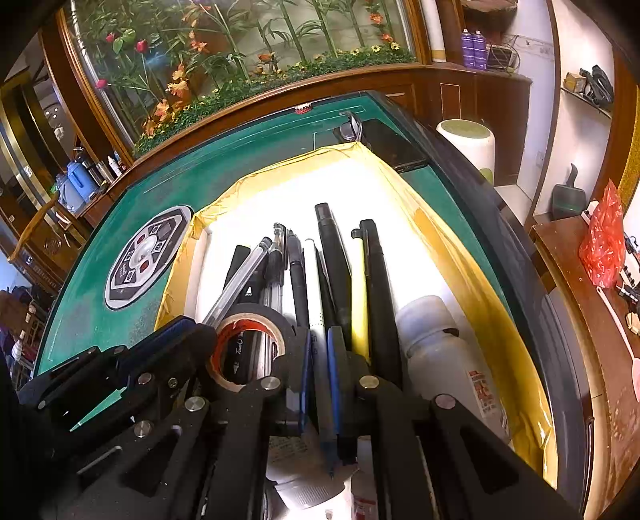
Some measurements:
> Looking at this photo, what's the depth of the white pen seen at (314, 280)?
5.9 inches
> Give me the depth of the yellow-lined tray seen at (460, 272).
4.2 inches
> Tell me the distance between the camera and the tape roll seen at (248, 344).
5.4 inches
> How far does the camera sit from point (405, 161)?
9.4 inches
> Ranking point (224, 190) and point (396, 199) by distance from the camera, which comes out farther?
Point (224, 190)
> How far does the camera sit from point (341, 407)?
2.7 inches
> Depth to point (278, 117), please.
19.8 inches
